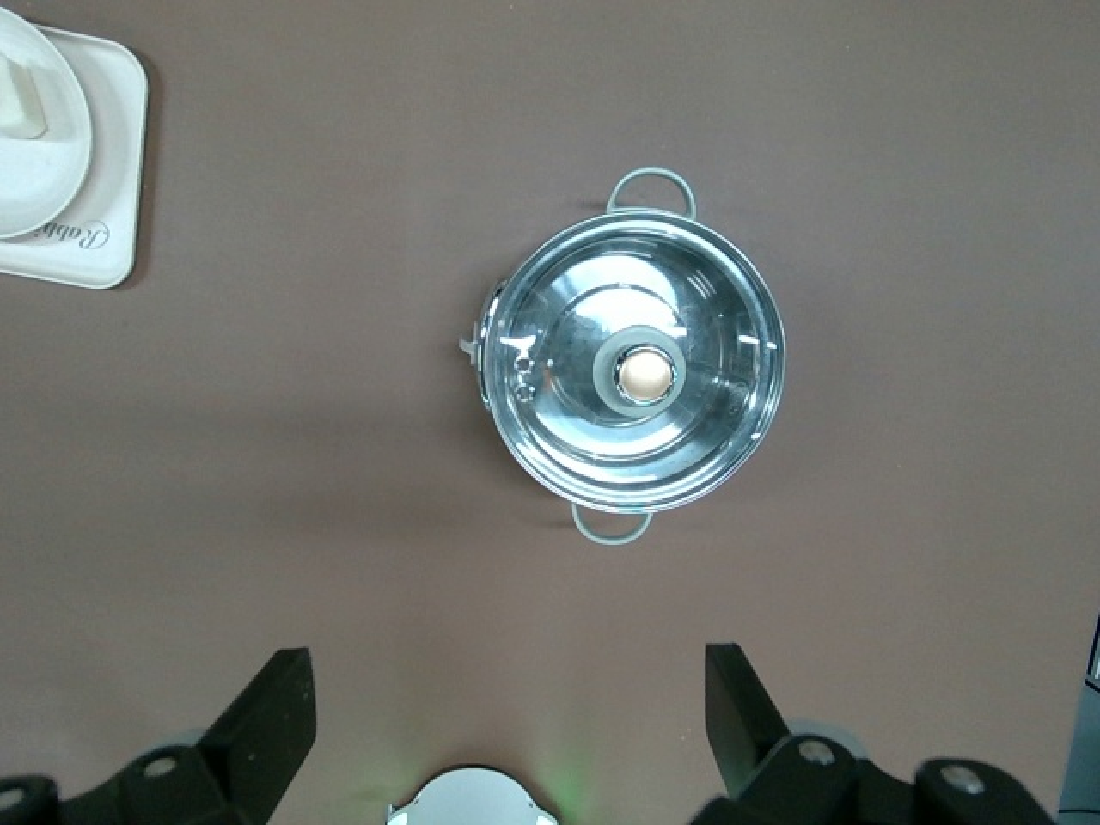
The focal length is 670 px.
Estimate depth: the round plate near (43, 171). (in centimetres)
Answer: around 60.8 centimetres
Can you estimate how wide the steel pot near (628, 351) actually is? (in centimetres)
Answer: around 24.6 centimetres
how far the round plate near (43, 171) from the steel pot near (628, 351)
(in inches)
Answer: around 22.4 inches
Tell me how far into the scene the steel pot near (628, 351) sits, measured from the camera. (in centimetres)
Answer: around 48.3 centimetres
